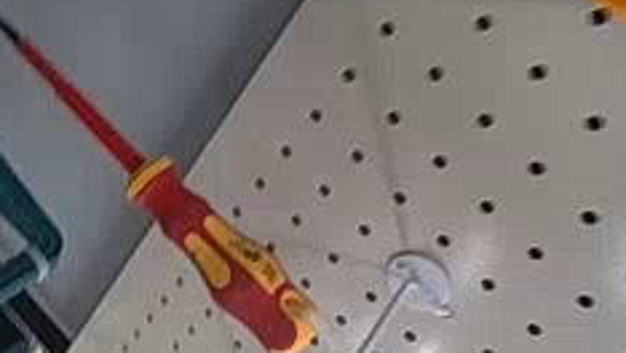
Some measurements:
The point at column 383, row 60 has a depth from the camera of 26.2 centimeters.
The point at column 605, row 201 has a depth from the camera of 24.1 centimeters.
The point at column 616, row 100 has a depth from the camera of 22.4 centimeters.
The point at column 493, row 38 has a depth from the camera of 23.6 centimeters.
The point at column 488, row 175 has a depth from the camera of 26.0 centimeters.
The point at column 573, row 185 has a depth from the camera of 24.5 centimeters.
